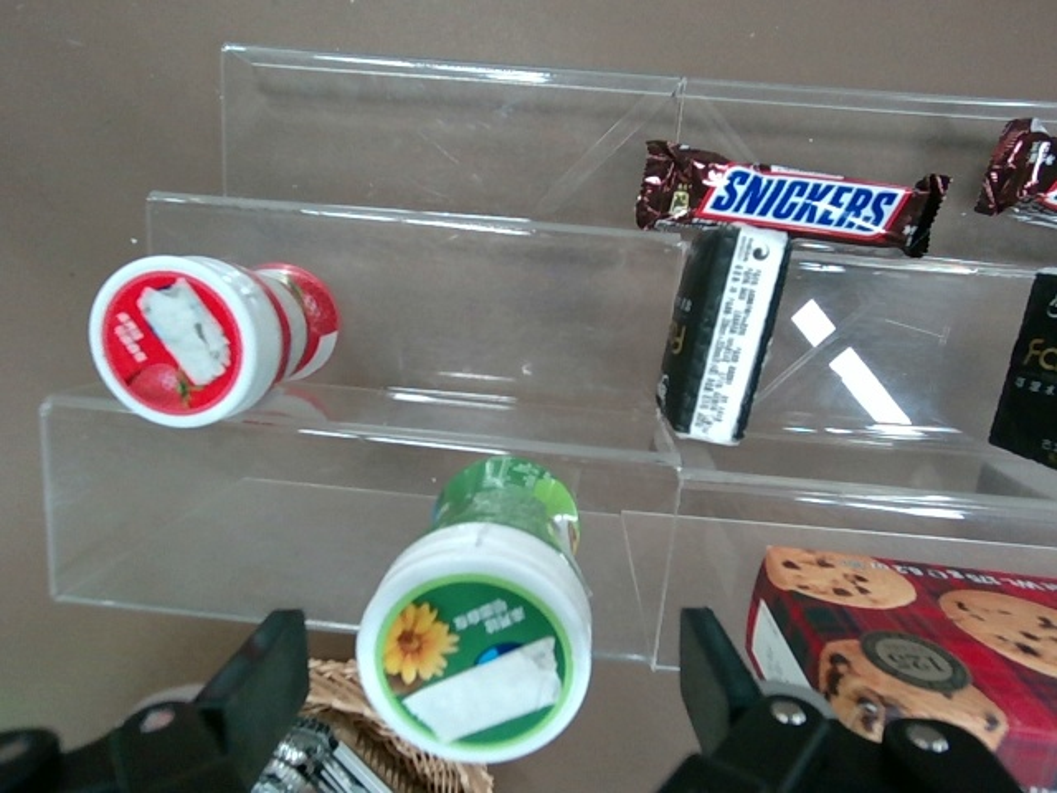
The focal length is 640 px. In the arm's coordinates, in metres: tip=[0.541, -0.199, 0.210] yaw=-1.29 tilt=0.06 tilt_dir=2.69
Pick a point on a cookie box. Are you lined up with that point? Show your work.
Cookie box: at (900, 643)
Where the gripper would land: (496, 616)
Error right in the image ≈ 0.106 m
Error up in the image ≈ -0.017 m
Image right, in the arm's axes = (cos(yaw), sin(yaw)) = (cos(-1.29), sin(-1.29)) = (0.277, -0.961)
Image up, in the arm's axes = (-sin(yaw), cos(yaw)) = (0.961, 0.277)
Move = error right * image right + error up * image up = 0.106 * (0.277, -0.961) + (-0.017) * (0.961, 0.277) = (0.013, -0.107) m
New position = tip + move = (0.541, -0.199) + (0.013, -0.107) = (0.554, -0.306) m
Distance to move = sqrt(0.013^2 + (-0.107)^2) = 0.108 m
Lined up (within 0.02 m)? 0.108 >= 0.02, so no
